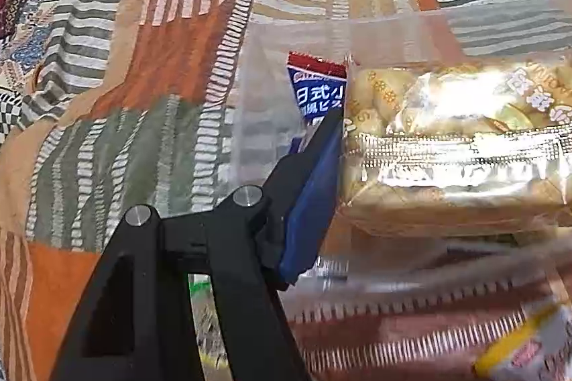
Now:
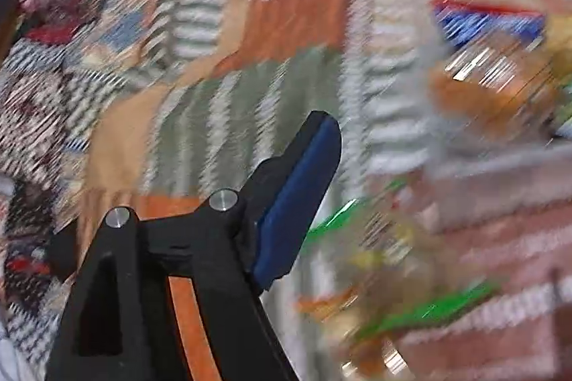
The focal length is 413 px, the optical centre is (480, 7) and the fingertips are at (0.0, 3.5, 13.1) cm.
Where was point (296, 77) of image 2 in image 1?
[152, 131]
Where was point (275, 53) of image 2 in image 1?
[141, 98]
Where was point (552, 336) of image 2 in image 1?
out of view
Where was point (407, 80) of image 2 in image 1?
[261, 141]
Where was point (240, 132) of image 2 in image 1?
[101, 188]
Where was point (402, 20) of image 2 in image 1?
[270, 65]
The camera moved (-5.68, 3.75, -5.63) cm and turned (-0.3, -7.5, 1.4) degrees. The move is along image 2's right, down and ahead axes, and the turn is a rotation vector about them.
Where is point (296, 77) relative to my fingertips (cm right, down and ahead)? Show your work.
In image 1: (152, 131)
Lens distortion: too large to triangulate
Depth ≈ 29.3 cm
Right of the camera ≈ -14.2 cm
Down from the camera ≈ 5.4 cm
Offset = (right, down, depth) - fingertips = (-14.2, 5.4, 29.3) - (0.0, 3.5, 13.1) = (-14.2, 1.9, 16.2) cm
Between the fingers? no
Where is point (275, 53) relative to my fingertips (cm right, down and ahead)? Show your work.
In image 1: (141, 98)
Lens distortion: too large to triangulate
Depth ≈ 32.8 cm
Right of the camera ≈ -17.9 cm
Down from the camera ≈ 4.0 cm
Offset = (right, down, depth) - fingertips = (-17.9, 4.0, 32.8) - (0.0, 3.5, 13.1) = (-17.9, 0.5, 19.7) cm
Between the fingers? no
